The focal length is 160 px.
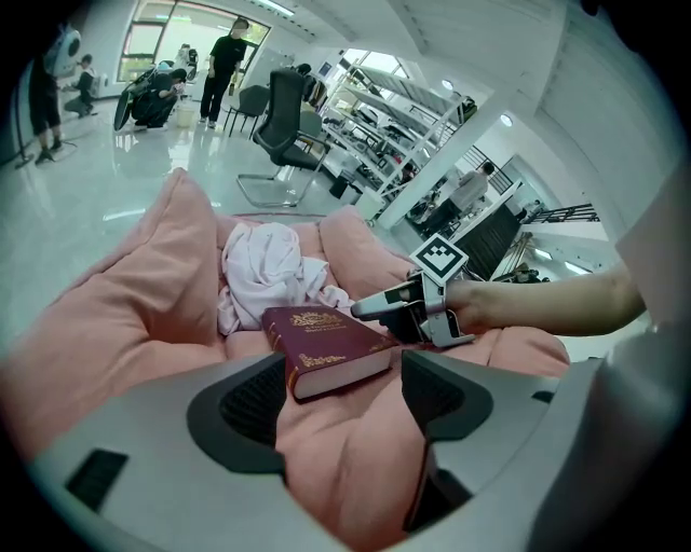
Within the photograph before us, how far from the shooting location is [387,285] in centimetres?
45.4

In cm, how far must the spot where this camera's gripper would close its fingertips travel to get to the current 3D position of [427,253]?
19.3

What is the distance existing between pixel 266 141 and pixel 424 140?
5.948 ft

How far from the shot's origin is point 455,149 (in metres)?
1.743

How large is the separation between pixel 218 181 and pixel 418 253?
176.1cm

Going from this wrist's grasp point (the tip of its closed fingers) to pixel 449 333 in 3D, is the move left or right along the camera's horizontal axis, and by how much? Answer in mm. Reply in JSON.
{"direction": "right", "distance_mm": 147}

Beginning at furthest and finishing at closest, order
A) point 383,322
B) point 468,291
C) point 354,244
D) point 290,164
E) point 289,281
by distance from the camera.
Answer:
point 290,164
point 354,244
point 289,281
point 383,322
point 468,291

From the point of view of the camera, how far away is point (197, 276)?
199 mm

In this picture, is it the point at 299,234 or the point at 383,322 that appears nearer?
the point at 383,322

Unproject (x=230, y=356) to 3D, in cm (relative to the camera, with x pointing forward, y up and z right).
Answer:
(23.9, -14.8, -19.9)

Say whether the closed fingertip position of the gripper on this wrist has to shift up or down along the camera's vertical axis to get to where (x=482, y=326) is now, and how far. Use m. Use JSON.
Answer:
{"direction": "down", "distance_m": 0.030}

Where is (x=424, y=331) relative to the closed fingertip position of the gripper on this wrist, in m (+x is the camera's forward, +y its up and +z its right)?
(0.117, -0.036, 0.117)

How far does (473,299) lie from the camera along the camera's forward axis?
0.208 metres

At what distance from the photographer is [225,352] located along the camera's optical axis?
0.248 meters

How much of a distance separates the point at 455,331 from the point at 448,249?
126mm

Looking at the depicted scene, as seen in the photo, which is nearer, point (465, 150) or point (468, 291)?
point (468, 291)

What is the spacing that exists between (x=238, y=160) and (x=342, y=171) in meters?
1.402

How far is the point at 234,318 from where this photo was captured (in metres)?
0.305

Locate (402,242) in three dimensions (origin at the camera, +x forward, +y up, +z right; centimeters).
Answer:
(269.0, 53.5, 101.5)

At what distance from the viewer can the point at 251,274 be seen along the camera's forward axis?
35.6 cm

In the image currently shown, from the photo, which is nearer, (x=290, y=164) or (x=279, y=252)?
(x=279, y=252)

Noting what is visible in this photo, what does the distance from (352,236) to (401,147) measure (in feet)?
6.532

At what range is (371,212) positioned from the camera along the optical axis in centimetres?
211.0

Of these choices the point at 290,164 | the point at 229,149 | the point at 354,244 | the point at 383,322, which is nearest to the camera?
the point at 383,322

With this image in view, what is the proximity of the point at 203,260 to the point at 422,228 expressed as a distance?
3.141 m

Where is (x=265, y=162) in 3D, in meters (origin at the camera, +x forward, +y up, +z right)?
(1.782, 1.454, -1.017)

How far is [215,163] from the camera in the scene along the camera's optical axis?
4.206ft
